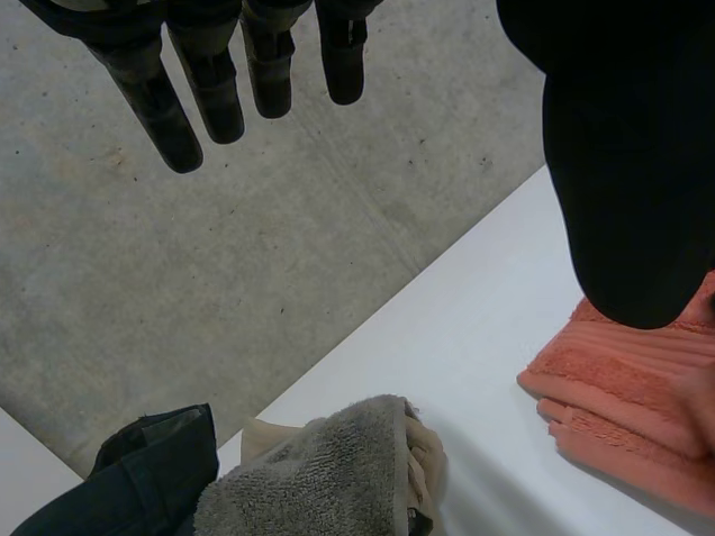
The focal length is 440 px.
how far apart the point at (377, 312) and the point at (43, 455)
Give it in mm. Best guess: 494 millimeters.
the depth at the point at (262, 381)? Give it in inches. Roughly 26.5 inches.
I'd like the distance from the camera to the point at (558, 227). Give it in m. The point at (558, 227) sits about 0.534 meters away.
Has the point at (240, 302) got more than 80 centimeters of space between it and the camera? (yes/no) No.
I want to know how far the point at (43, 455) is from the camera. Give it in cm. 57.2 centimeters or so.
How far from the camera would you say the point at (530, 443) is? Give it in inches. Around 11.7 inches.
